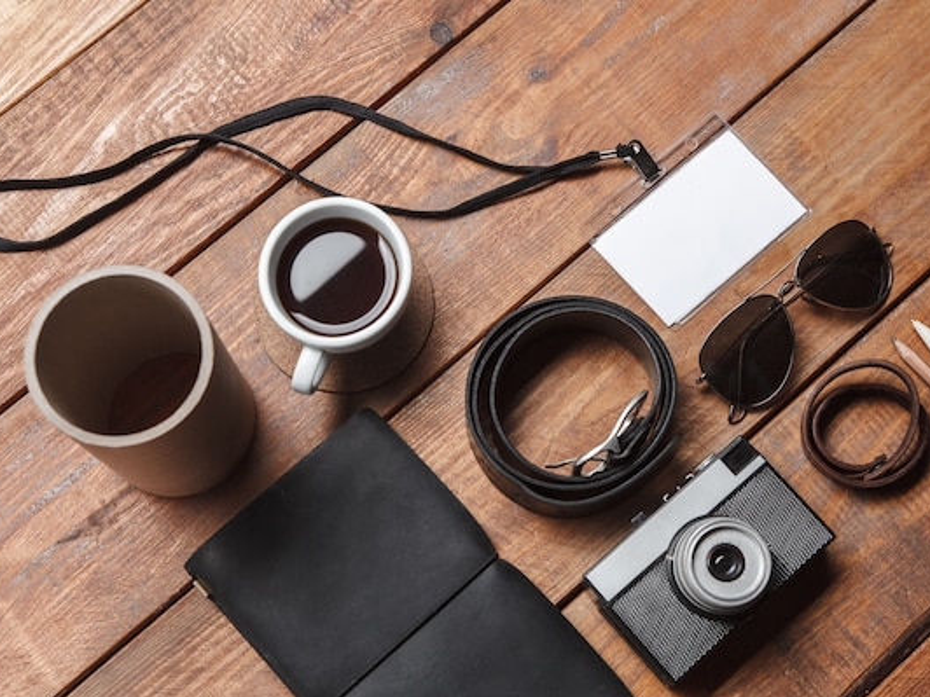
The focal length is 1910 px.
Do you know how wide the white mug near (334, 280) is in mm? Write numbers in words. Seventy-eight millimetres.
which is larger the white paper insert or the sunglasses The sunglasses.
From the camera, how far is the white mug near (334, 280) in mm? Write numbers in words. Nine hundred eighty-five millimetres.
The length of the vintage camera is what in mm? Write numbers in words. One hundred fourteen millimetres.
What depth would a depth sensor at the camera report for the white paper insert in mm? Write numbers in words. One thousand thirty-five millimetres.
What's the camera's distance to the sunglasses in mm? Write numbers in words. One thousand twenty-two millimetres.
Estimate how far the vintage camera near (707, 559) lies from the sunglasses near (770, 325) in the physical scene. (in mm) Write numbers in words. One hundred thirty-nine millimetres.
